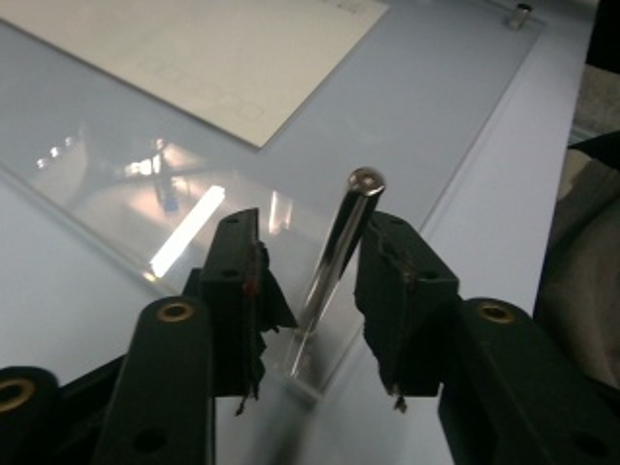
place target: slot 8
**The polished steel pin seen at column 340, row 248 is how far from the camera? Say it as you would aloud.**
eight centimetres

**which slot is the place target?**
Slot 8

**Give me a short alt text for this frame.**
Black gripper jaws around a shiny metal post on a clear sheet.

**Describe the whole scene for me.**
Two black gripper jaws with ragged dark padding sit on either side of a polished metal post standing near the corner of a clear, glossy sheet. A cream-colored flat piece lies toward the upper left, a second small metal post is near the top right, and bright lights reflect off the sheet. The surface around it is pale, with darker, cloth-like material at the right edge.

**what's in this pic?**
A black two-jaw gripper has its jaws on either side of a shiny metal post near the corner of a clear sheet.

